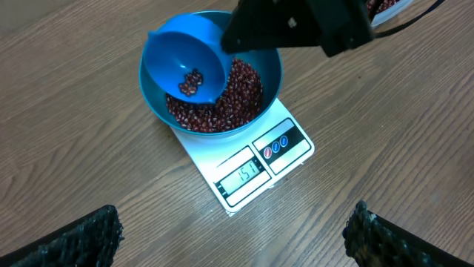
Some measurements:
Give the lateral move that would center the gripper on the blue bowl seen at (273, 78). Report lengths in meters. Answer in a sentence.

The sideways correction needed to align the end effector with the blue bowl seen at (273, 78) is 0.045 meters right.

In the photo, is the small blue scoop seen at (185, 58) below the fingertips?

Nope.

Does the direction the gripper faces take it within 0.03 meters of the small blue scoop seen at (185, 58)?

nope

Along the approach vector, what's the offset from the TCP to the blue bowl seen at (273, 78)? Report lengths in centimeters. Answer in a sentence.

Only counting the approach direction, the blue bowl seen at (273, 78) is forward of the fingertip plane by 23.1 centimeters.

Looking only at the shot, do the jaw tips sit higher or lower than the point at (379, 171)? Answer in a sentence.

In the shot, the jaw tips appear lower than the point at (379, 171).

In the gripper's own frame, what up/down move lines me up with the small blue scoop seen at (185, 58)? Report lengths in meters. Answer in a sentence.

The gripper's vertical error to the small blue scoop seen at (185, 58), expressed in its own frame, is 0.033 meters up.

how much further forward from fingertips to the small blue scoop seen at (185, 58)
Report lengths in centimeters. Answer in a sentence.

Measured along the approach axis, the fingertips are short of the small blue scoop seen at (185, 58) by 18.2 centimeters.

